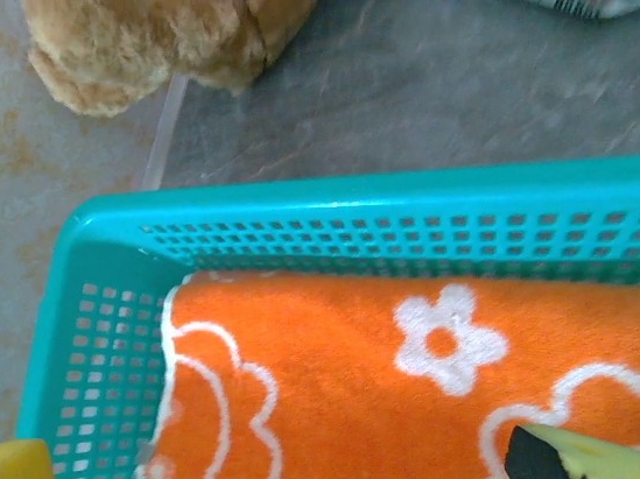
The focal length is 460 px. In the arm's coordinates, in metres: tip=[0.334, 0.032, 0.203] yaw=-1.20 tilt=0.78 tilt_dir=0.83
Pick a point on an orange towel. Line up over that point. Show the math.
Orange towel: at (370, 396)
Spot straight below the gripper: (399, 412)
Error right in the picture ≈ -0.013 m
Error up in the picture ≈ 0.007 m
Picture right, in the arm's axes = (cos(yaw), sin(yaw)) = (cos(-1.20), sin(-1.20)) = (0.362, -0.932)
Picture up, in the arm's axes = (-sin(yaw), cos(yaw)) = (0.932, 0.362)
Move = error right × picture right + error up × picture up = -0.013 × (0.362, -0.932) + 0.007 × (0.932, 0.362) = (0.002, 0.015) m
Goal = tip + move = (0.334, 0.032) + (0.002, 0.015) = (0.336, 0.047) m
Distance to move = √(0.002² + 0.015²) = 0.015 m
Lined up before the move (within 0.02 m)? 0.015 < 0.02, so yes
